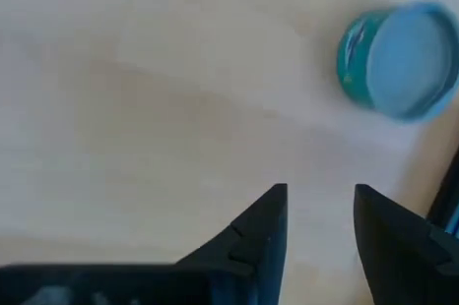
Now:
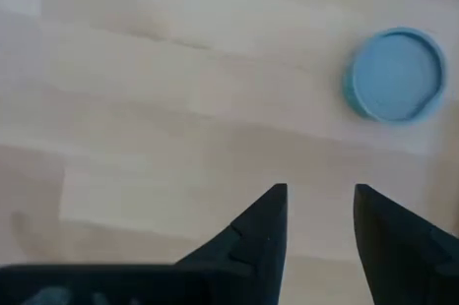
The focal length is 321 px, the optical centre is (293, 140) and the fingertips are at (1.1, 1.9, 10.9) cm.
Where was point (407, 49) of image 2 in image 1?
[427, 31]
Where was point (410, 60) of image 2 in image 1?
[426, 45]
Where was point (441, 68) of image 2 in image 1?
out of view
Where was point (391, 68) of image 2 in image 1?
[407, 52]
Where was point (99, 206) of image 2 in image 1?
out of view
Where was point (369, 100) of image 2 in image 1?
[377, 90]
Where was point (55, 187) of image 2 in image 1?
out of view
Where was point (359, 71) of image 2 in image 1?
[373, 50]
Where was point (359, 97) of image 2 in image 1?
[370, 86]
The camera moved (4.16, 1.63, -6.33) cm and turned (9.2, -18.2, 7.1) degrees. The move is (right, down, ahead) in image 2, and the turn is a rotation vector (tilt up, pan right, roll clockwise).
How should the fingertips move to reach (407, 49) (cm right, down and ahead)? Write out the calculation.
Match in image 1: (427, 31)
Lens distortion: small
With the camera's turn undone = (427, 31) rotated by (-9.2, 18.2, -7.1) degrees = (544, 46)
Shift in x = 544 − 407 = 137 px
Pixels from centre = 544 − 293 = 251 px
Depth = (focal length × move right − pixels from centre × move ahead) / shift = (321 × 4.16 − 251 × (-6.33)) / 137 = (1335.36 − (-1588.83)) / 137 = 2924.19 / 137 = 21.3 cm
Right of the camera = (x − centre x) × depth / focal length = (407 − 293) × 21.3 / 321 = 7.6 cm
Down from the camera = (y − centre y) × depth / focal length = (49 − 140) × 21.3 / 321 = -6.0 cm
From the fingertips = (right, down, depth) − fingertips = (7.6, -6.0, 21.3) − (1.1, 1.9, 10.9) = (6.5, -7.9, 10.4) cm
If I closed now, would that point be between the fingertips? no
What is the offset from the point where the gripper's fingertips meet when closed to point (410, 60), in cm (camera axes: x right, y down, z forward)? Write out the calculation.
Match in image 1: (426, 45)
Lens distortion: small
With the camera's turn undone = (426, 45) rotated by (-9.2, 18.2, -7.1) degrees = (546, 61)
Shift in x = 546 − 410 = 136 px
Pixels from centre = 546 − 293 = 253 px
Depth = (focal length × move right − pixels from centre × move ahead) / shift = (321 × 4.16 − 253 × (-6.33)) / 136 = (1335.36 − (-1601.49)) / 136 = 2936.85 / 136 = 21.6 cm
Right of the camera = (x − centre x) × depth / focal length = (410 − 293) × 21.6 / 321 = 7.9 cm
Down from the camera = (y − centre y) × depth / focal length = (60 − 140) × 21.6 / 321 = -5.4 cm
From the fingertips = (right, down, depth) − fingertips = (7.9, -5.4, 21.6) − (1.1, 1.9, 10.9) = (6.8, -7.3, 10.7) cm
If I closed now, would that point be between the fingertips? no
